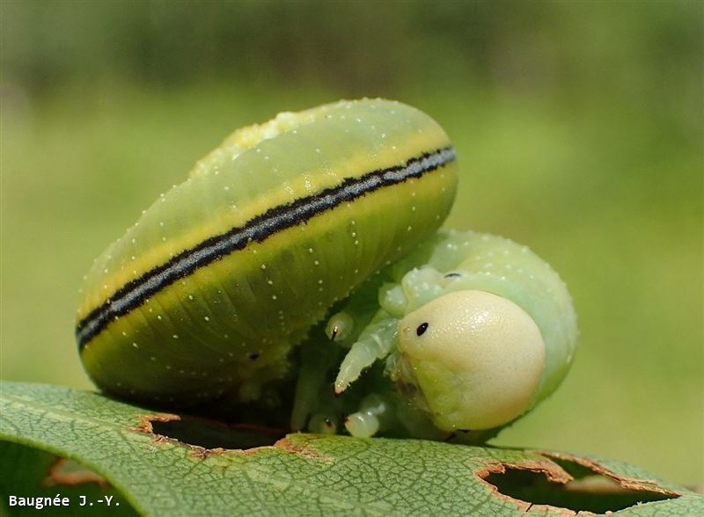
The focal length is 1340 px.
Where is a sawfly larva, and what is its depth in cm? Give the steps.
Location: (304, 265)
Edges: (93, 265), (568, 307)
Apparent size = √((568 − 93)² + (307 − 265)²) = 477 px
Physical size ≈ 1.4 cm
Depth = focal length × physical size ÷ apparent size = 1340 × 1.4 ÷ 477 = 3.9 cm
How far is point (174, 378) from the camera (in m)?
0.042
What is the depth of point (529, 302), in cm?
4.2
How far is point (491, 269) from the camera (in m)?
0.043
